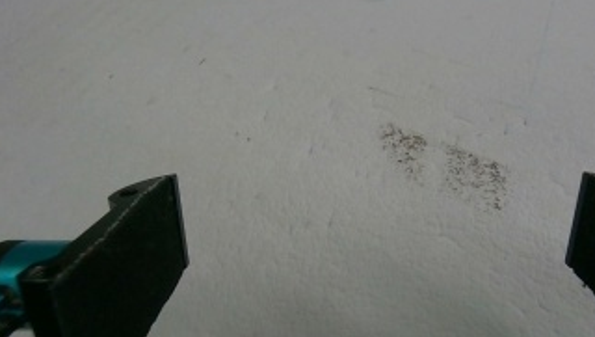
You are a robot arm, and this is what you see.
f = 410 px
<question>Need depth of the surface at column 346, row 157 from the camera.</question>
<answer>It's roughly 156 mm from the lens.</answer>
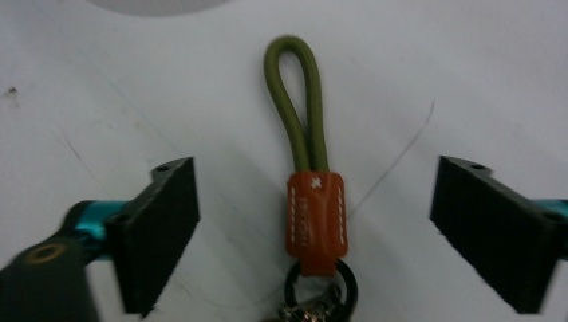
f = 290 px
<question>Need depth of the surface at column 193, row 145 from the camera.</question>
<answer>It's roughly 135 mm from the lens.</answer>
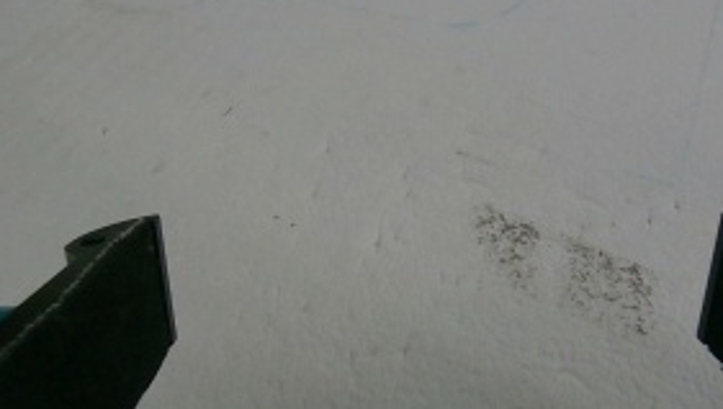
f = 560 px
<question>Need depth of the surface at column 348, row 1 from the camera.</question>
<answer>It's roughly 243 mm from the lens.</answer>
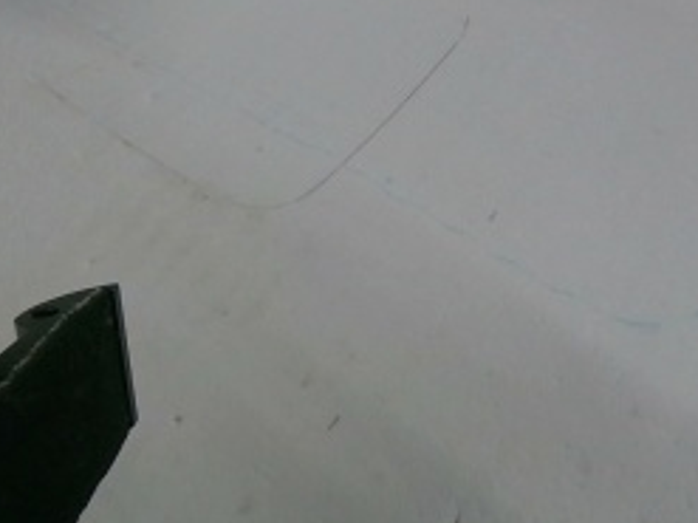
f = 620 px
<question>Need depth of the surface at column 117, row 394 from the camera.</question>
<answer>It's roughly 88 mm from the lens.</answer>
